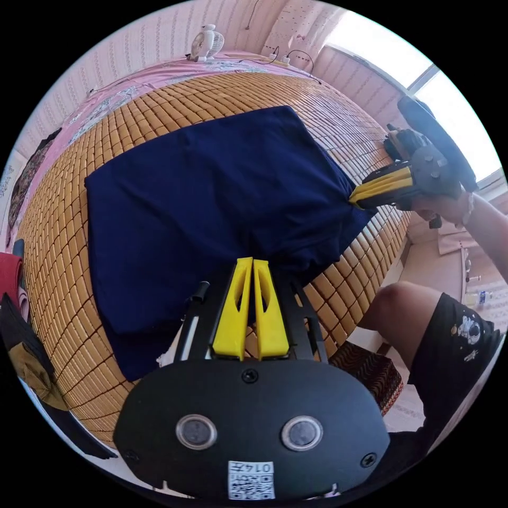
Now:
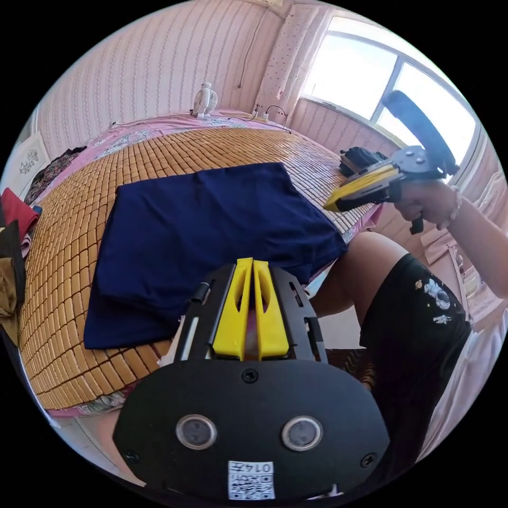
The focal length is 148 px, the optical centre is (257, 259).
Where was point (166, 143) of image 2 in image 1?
[162, 101]
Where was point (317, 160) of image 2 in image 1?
[362, 130]
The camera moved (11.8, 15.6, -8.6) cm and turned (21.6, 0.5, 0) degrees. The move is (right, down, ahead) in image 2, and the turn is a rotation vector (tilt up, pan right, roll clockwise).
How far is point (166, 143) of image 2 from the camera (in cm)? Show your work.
Match in image 1: (162, 101)
Lens distortion: too large to triangulate
Depth ≈ 45.0 cm
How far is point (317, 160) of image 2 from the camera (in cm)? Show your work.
Match in image 1: (362, 130)
Lens distortion: too large to triangulate
Depth ≈ 62.5 cm
